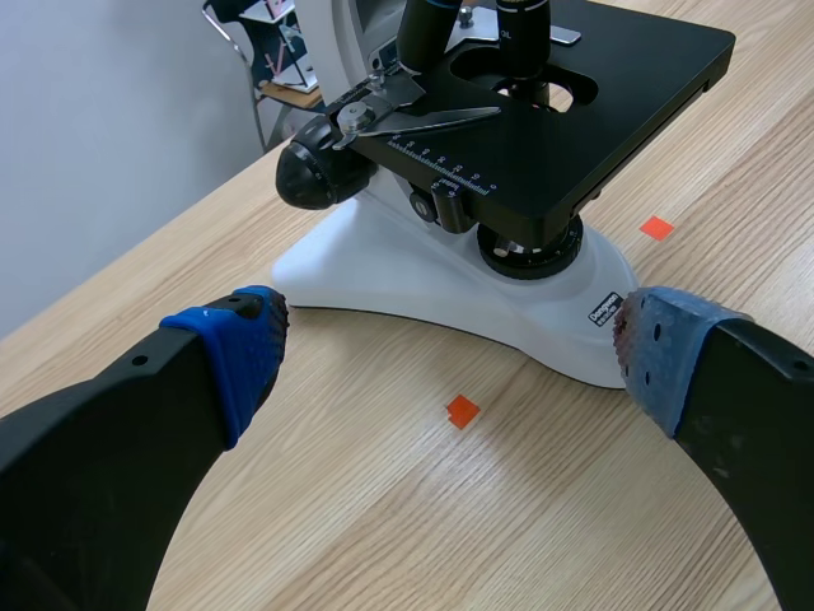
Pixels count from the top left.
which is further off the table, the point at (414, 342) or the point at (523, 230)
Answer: The point at (523, 230) is higher.
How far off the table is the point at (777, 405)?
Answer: It's 23.9 centimeters up.
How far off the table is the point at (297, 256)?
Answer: It's 4.9 centimeters up.
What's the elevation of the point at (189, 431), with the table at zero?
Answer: It's 24.6 centimeters up.
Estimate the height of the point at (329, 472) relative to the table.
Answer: It's 0.0 centimeters up.
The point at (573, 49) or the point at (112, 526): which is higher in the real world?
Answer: The point at (112, 526) is higher.
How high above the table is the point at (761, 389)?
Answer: It's 23.8 centimeters up.
